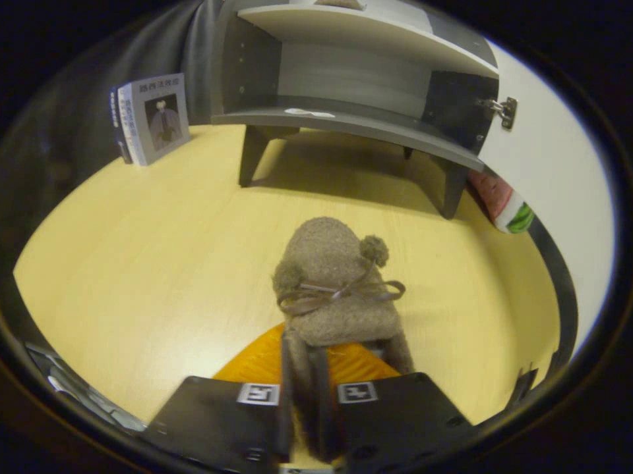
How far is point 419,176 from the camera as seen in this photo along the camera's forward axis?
1.420 ft

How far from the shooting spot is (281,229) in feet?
0.81

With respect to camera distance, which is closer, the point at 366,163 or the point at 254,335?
the point at 254,335

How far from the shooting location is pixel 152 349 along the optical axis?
120 millimetres

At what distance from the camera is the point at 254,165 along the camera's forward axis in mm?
290

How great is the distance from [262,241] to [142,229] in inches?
6.68

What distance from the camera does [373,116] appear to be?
284 millimetres

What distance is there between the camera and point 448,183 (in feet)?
0.96

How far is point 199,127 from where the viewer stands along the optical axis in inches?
22.00

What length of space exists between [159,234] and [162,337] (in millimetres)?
147

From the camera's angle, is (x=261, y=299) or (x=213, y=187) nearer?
(x=261, y=299)

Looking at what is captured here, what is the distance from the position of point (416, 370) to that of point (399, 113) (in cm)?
56.8

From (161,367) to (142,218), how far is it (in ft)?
0.75

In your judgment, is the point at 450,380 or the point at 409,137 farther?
the point at 409,137

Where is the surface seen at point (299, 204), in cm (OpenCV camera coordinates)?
(-2.3, -5.1, 28.7)

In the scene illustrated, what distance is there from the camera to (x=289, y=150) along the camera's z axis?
16.86 inches

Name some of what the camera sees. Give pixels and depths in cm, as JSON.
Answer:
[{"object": "pale yellow wooden tabletop", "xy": [140, 263], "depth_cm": 18.0}, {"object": "grey-covered book", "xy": [153, 118], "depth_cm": 29.9}]

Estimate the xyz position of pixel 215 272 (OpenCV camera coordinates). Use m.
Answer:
(-0.098, 0.039, 0.192)
